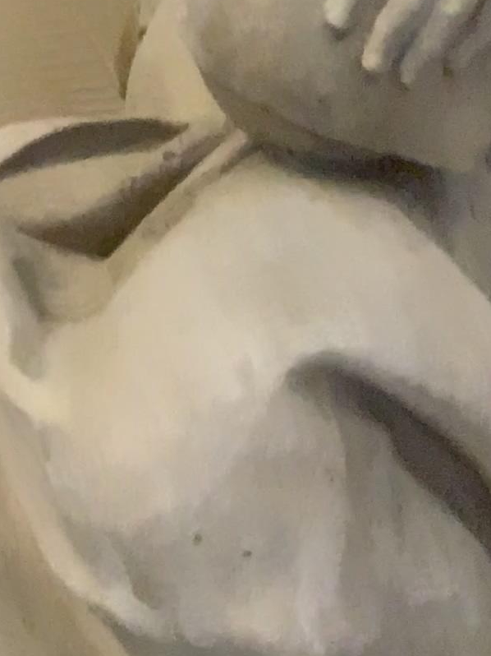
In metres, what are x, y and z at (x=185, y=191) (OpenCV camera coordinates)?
(-0.06, -0.15, 1.42)

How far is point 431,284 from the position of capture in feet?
4.19

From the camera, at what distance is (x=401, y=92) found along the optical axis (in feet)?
4.16

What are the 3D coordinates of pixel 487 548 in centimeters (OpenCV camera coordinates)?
(25, 22, 137)

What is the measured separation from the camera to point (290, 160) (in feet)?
4.63

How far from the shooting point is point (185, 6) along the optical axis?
134 centimetres

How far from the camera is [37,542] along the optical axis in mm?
1289

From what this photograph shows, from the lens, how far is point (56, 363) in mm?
1225

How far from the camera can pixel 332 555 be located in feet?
3.70

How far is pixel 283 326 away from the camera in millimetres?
1137

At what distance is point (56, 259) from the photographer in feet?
5.01
